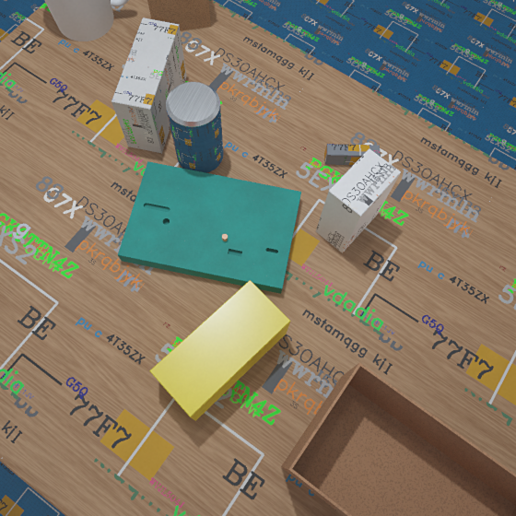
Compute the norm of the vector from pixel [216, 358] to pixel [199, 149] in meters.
0.270
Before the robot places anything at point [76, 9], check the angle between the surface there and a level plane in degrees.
88
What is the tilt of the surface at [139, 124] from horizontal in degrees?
90
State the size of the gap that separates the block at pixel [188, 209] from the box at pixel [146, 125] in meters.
0.028
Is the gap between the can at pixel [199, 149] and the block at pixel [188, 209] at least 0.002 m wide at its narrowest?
yes
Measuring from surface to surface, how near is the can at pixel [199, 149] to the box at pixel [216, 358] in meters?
0.188
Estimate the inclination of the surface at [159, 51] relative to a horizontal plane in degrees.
0
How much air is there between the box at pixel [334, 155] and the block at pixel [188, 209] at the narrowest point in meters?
0.066
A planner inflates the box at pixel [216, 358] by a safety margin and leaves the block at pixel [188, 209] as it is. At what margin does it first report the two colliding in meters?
0.012
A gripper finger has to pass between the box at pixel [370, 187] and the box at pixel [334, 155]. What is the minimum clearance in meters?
0.047
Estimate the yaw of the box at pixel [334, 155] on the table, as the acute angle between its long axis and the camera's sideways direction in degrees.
1
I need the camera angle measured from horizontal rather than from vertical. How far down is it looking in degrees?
69
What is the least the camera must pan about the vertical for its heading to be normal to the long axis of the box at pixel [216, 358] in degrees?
44
